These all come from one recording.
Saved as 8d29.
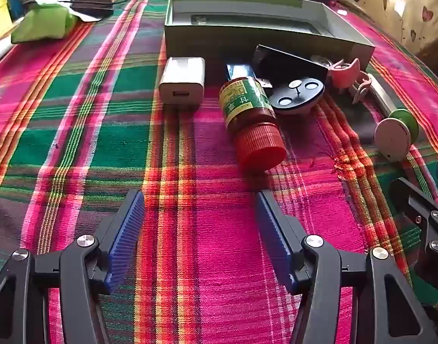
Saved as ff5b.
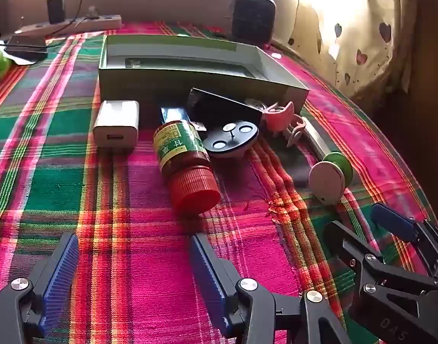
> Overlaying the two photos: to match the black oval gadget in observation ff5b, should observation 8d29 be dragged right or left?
left
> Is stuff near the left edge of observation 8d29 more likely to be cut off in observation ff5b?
yes
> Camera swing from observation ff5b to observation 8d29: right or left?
left
